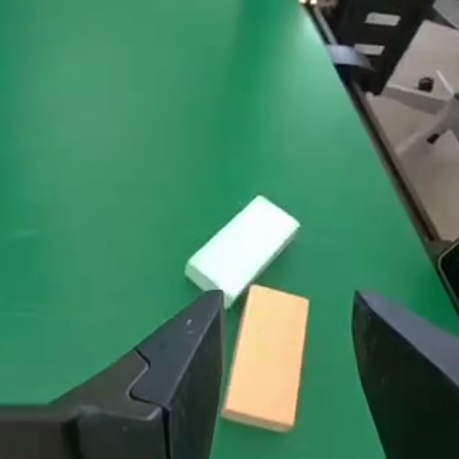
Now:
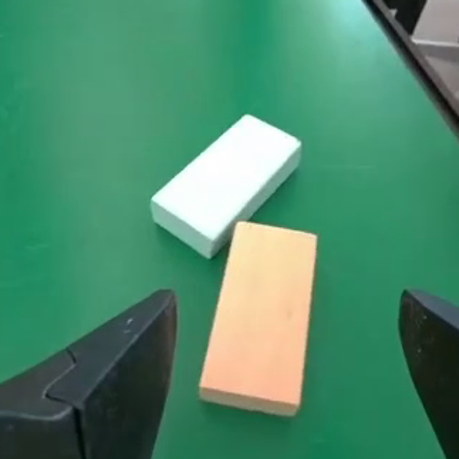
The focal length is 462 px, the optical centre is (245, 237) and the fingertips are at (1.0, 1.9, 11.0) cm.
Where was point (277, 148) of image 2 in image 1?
[282, 227]
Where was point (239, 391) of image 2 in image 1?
[252, 413]
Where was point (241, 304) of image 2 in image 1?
[254, 348]
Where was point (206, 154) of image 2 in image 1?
[228, 227]
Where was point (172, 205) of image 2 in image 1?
[203, 267]
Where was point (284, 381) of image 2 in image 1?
[283, 407]
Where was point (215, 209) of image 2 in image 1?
[235, 274]
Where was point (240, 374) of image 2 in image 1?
[253, 400]
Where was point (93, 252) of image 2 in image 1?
[137, 298]
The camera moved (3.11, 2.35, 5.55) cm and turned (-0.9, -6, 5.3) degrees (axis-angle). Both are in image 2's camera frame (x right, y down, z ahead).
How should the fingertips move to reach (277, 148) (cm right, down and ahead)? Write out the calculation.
In image 1: (282, 227)
Lens distortion: small
Corrected for the turn = (282, 227) rotated by (0.9, 6, -5.3) degrees = (330, 214)
Disparity in y = 214 − 148 = 66 px
Pixels from centre = 214 − 237 = -23 px
Depth = (focal length × move down − pixels from centre × move ahead) / disparity = (462 × 2.35 − (-23) × 5.55) / 66 = (1085.7 − (-127.65)) / 66 = 1213.35 / 66 = 18.4 cm
Right of the camera = (x − centre x) × depth / focal length = (277 − 245) × 18.4 / 462 = 1.3 cm
Down from the camera = (y − centre y) × depth / focal length = (148 − 237) × 18.4 / 462 = -3.5 cm
From the fingertips = (right, down, depth) − fingertips = (1.3, -3.5, 18.4) − (1.0, 1.9, 11.0) = (0.3, -5.4, 7.4) cm
Between the fingers? no
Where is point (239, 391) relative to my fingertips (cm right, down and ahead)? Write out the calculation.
In image 1: (252, 413)
Lens distortion: small
Corrected for the turn = (252, 413) rotated by (0.9, 6, -5.3) degrees = (316, 403)
Disparity in x = 316 − 239 = 77 px
Pixels from centre = 316 − 245 = 71 px
Depth = (focal length × move right − pixels from centre × move ahead) / disparity = (462 × 3.11 − 71 × 5.55) / 77 = (1436.82 − 394.05) / 77 = 1042.77 / 77 = 13.5 cm
Right of the camera = (x − centre x) × depth / focal length = (239 − 245) × 13.5 / 462 = -0.2 cm
Down from the camera = (y − centre y) × depth / focal length = (391 − 237) × 13.5 / 462 = 4.5 cm
From the fingertips = (right, down, depth) − fingertips = (-0.2, 4.5, 13.5) − (1.0, 1.9, 11.0) = (-1.2, 2.6, 2.5) cm
Between the fingers? no
